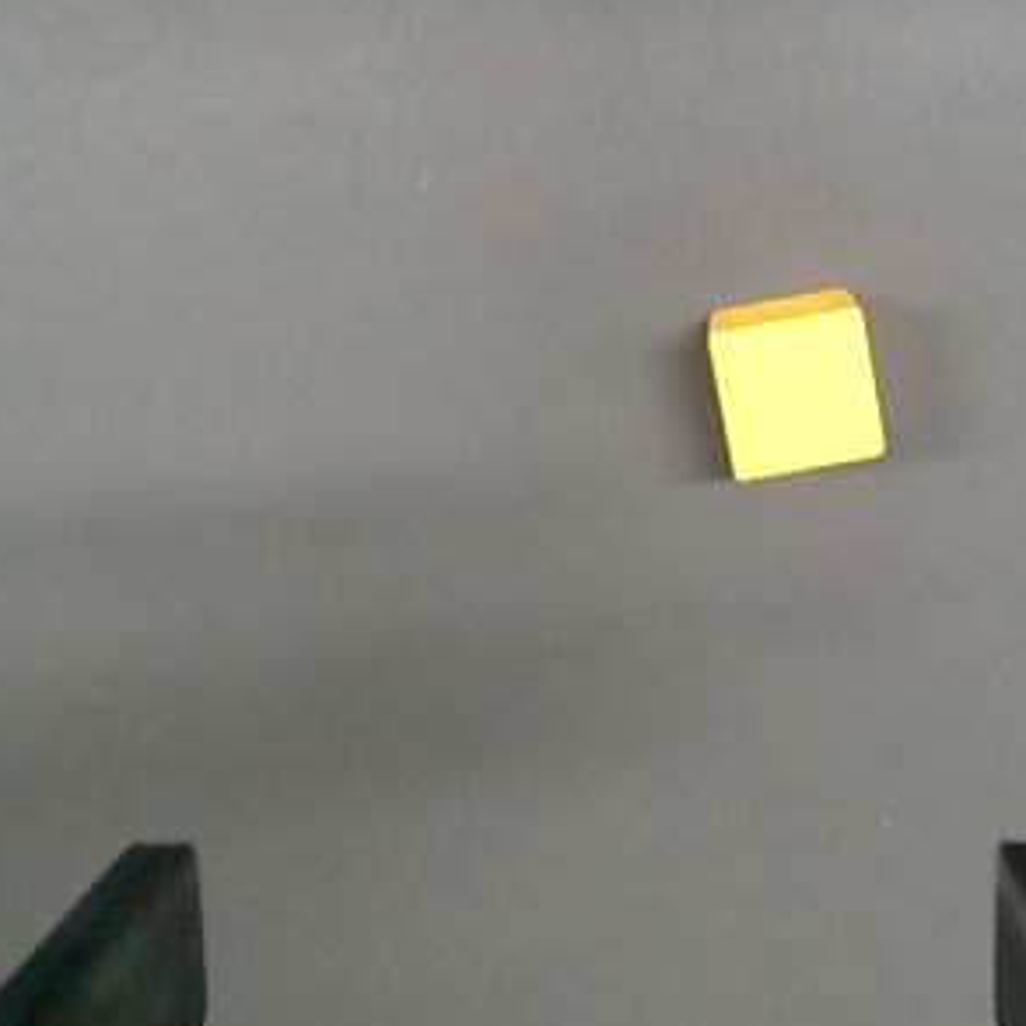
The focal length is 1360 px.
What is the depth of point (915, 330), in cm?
48.5
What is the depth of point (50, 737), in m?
0.528
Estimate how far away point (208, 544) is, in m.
0.510
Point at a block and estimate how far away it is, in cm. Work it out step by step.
Position in the image: (796, 386)
Edges: (780, 300), (811, 469)
Span in the image = √((811 − 780)² + (469 − 300)²) = 172 px
Actual span ≈ 5.7 cm
Depth = focal length × actual span / span in the image = 1360 × 5.7 / 172 = 45.1 cm
